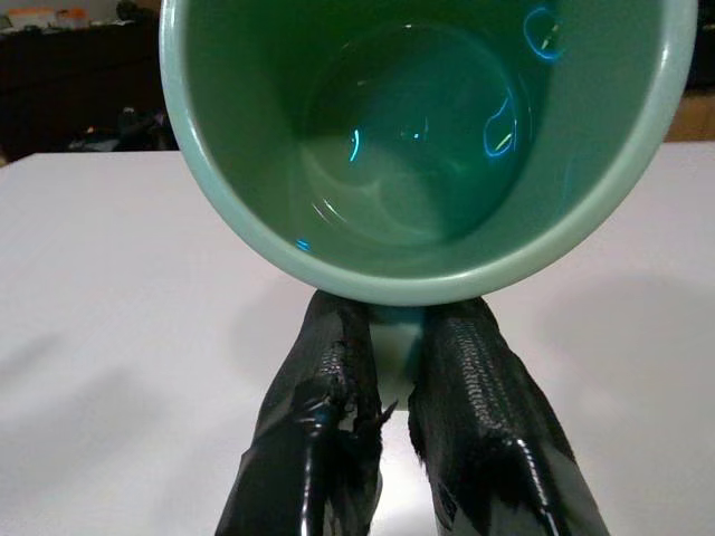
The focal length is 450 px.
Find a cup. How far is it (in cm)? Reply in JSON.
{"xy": [416, 151], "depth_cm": 13.0}
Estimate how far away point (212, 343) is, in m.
0.296
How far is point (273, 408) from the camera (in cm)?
6.3
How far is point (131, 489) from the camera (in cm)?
21.7
